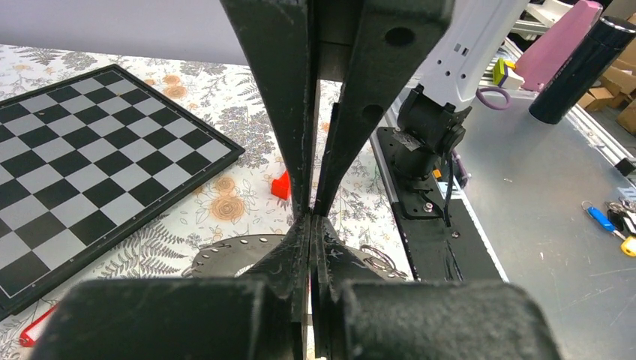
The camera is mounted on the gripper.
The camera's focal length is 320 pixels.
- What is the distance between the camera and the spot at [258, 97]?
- 0.606 m
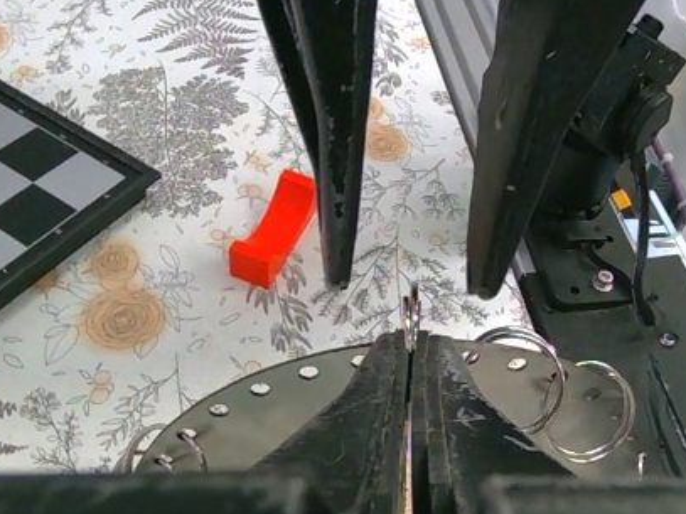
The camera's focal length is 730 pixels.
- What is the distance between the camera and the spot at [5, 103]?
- 0.491 m
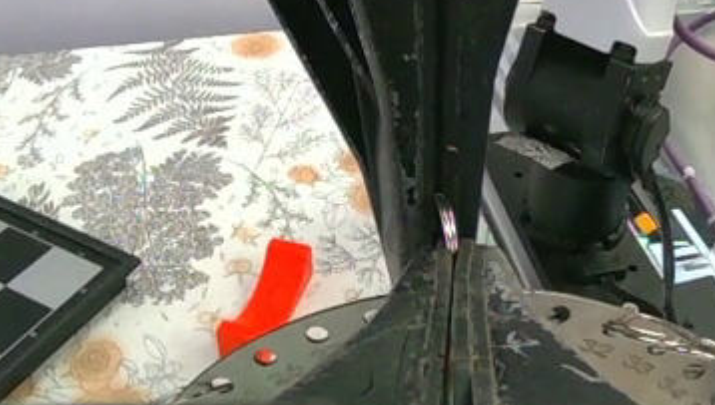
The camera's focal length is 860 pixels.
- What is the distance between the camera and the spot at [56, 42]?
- 0.756 m
